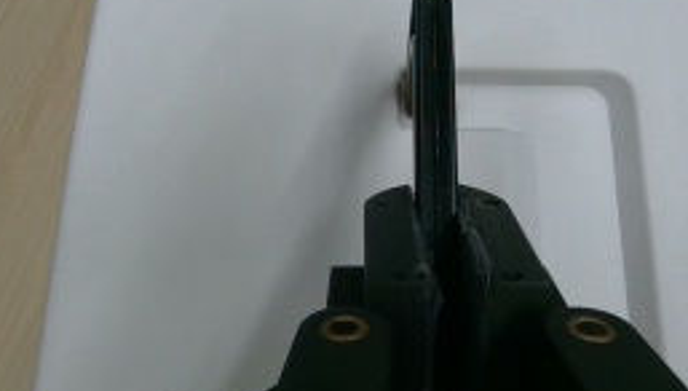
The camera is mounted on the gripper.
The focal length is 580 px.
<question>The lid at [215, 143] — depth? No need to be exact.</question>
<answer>14 centimeters</answer>
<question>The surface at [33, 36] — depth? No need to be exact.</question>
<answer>44 centimeters</answer>
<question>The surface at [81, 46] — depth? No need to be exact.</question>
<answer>43 centimeters</answer>
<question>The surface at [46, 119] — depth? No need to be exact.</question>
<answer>42 centimeters</answer>
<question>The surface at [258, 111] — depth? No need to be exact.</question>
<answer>14 centimeters</answer>
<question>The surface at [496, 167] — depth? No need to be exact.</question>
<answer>13 centimeters</answer>
